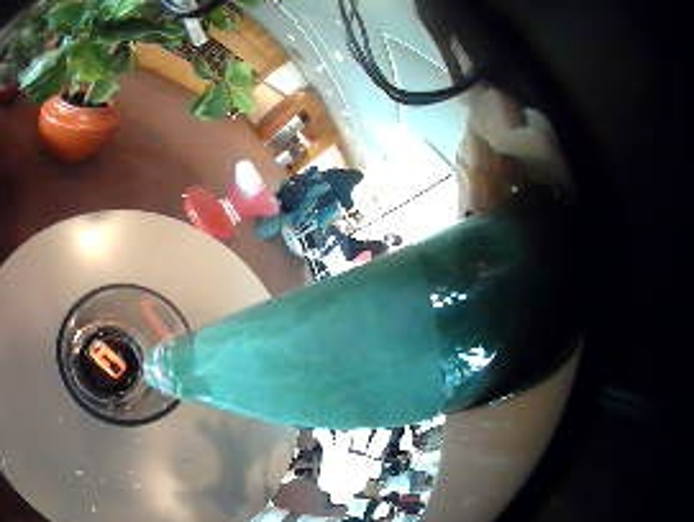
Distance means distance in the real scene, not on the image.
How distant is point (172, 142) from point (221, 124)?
2.821 metres

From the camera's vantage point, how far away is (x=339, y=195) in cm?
243.2

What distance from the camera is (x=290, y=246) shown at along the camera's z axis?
3.094 m

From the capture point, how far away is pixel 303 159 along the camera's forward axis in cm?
606.7

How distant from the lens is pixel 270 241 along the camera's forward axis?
2.571m

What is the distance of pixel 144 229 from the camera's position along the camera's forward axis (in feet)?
0.949

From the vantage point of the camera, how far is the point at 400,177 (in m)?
4.596

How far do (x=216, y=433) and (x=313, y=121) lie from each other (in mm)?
7363

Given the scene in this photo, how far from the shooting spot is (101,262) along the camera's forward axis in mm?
158

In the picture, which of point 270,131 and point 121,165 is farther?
point 270,131

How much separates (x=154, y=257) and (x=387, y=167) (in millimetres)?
5368

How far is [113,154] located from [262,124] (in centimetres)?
636.4

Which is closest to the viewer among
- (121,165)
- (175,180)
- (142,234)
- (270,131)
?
(142,234)

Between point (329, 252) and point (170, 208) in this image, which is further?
point (329, 252)

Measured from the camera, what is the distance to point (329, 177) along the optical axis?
2.348 meters

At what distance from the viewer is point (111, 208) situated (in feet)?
1.977

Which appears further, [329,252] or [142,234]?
[329,252]

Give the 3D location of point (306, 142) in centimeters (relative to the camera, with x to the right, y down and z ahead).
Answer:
(-99.0, -397.4, 592.6)

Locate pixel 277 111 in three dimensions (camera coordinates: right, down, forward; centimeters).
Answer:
(-172.0, -523.1, 548.5)

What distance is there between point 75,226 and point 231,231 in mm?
1128

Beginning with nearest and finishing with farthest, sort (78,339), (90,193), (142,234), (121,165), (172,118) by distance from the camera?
1. (78,339)
2. (142,234)
3. (90,193)
4. (121,165)
5. (172,118)

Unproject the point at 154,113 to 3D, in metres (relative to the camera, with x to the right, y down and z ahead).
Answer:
(-2.374, -2.412, 1.431)

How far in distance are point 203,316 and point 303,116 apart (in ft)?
23.749
